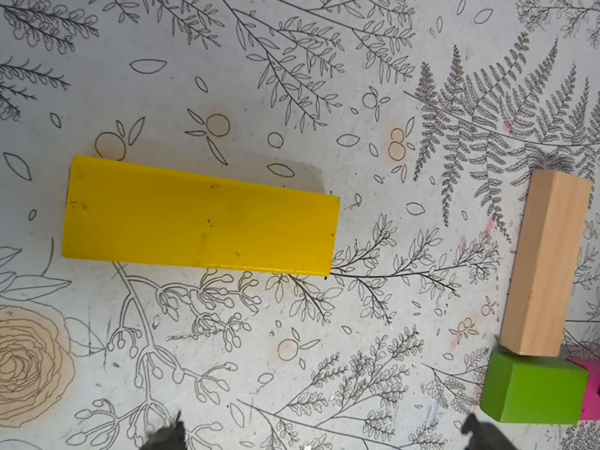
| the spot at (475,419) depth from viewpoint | 210 mm |
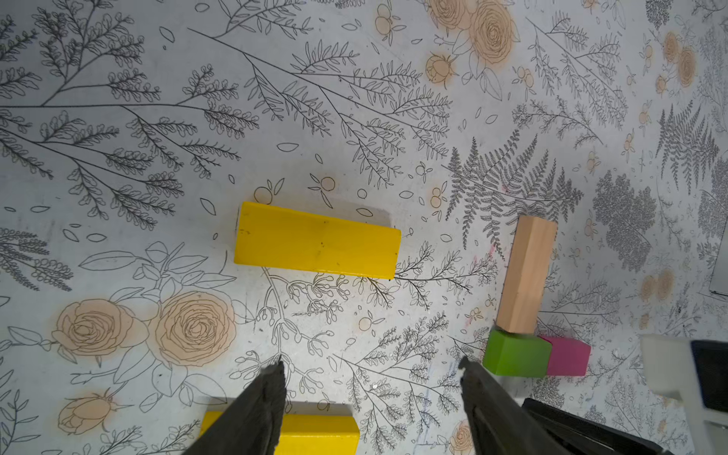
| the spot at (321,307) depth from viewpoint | 158 mm |
